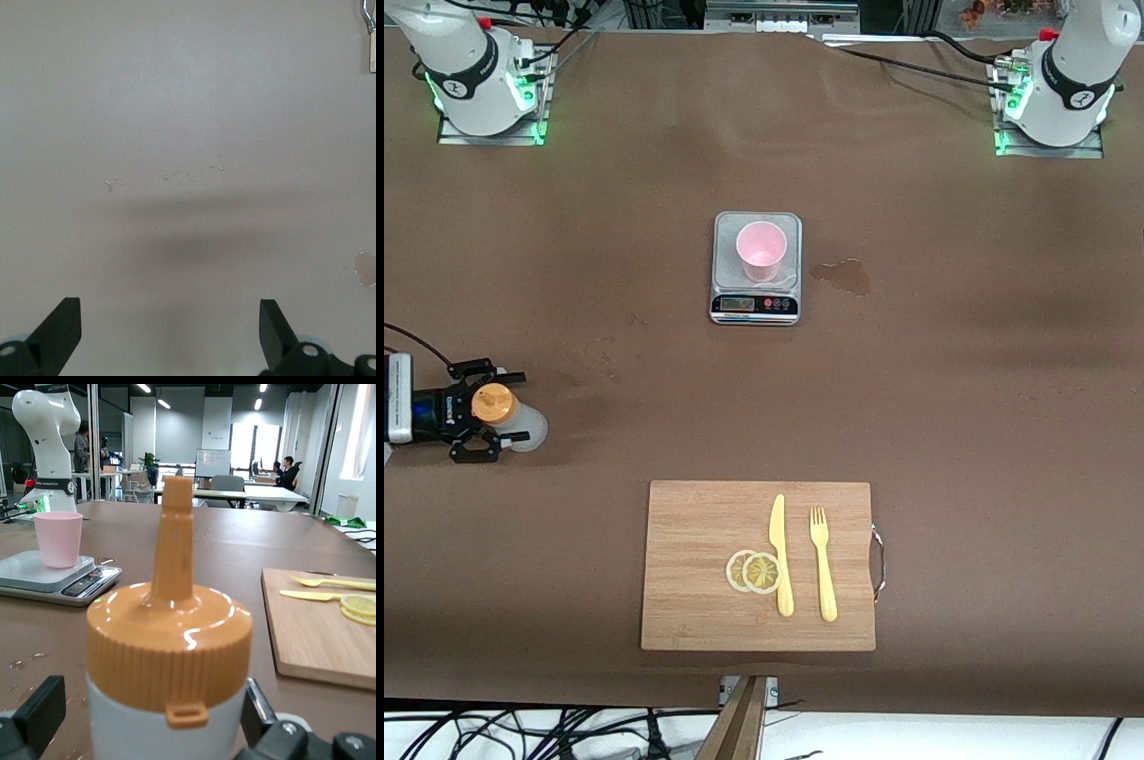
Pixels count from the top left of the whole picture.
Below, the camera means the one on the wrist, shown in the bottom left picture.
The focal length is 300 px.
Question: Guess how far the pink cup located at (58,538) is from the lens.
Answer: about 471 mm

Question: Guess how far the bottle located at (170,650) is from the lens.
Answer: about 79 mm

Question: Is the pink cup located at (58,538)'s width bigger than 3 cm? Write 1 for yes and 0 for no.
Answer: 1

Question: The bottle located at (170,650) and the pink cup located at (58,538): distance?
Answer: about 438 mm

